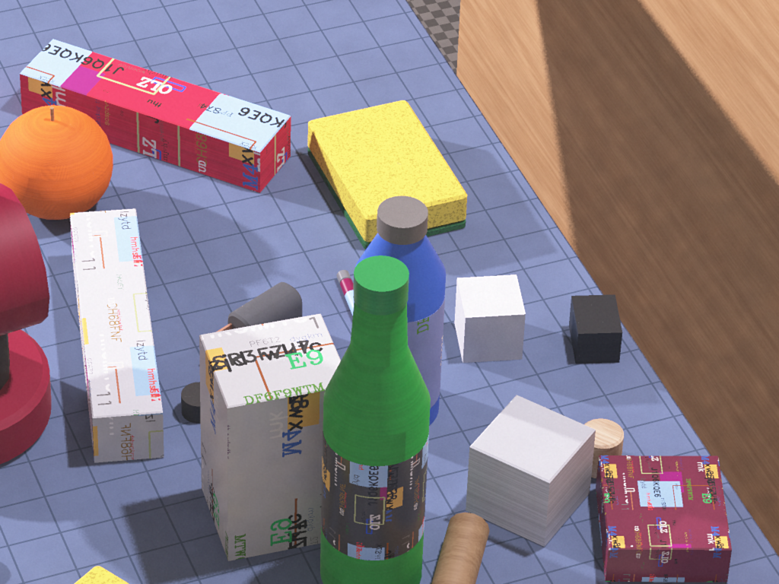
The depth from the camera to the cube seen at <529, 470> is 6.1 feet.
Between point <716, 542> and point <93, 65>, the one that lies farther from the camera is point <93, 65>.
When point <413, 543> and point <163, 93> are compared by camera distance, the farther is point <163, 93>.
